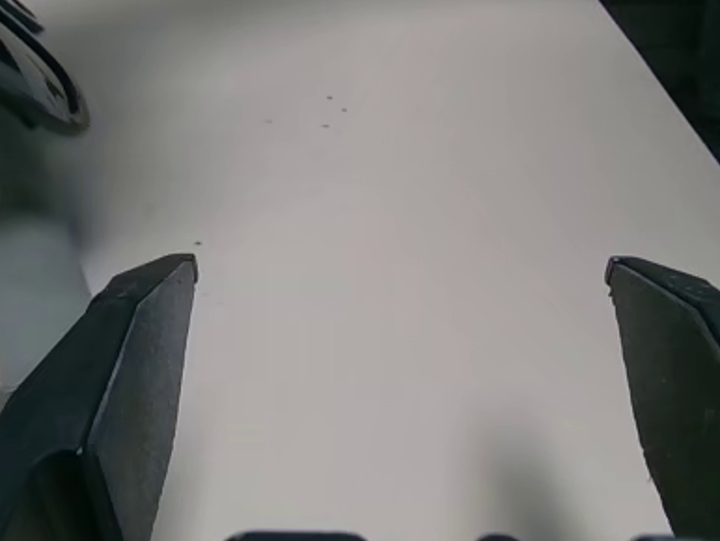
Q: Work out how far pixel (155, 482) is from the camera's viewpoint. Give it in mm. Roughly is fine.
A: ~100mm
Q: Tell me the distance between pixel (155, 482) and pixel (43, 325). Give it in mm. Roughly is fine.
A: ~82mm
Q: Work out how far pixel (415, 478) is from the camera's viewpoint. Give it in mm. Roughly is fine.
A: ~160mm
Q: Need depth of pixel (644, 478) from the camera. Give it in mm. Roughly is fine.
A: ~157mm
Q: what depth is pixel (43, 325) at
Give it in mm. Roughly is fine.
A: ~167mm
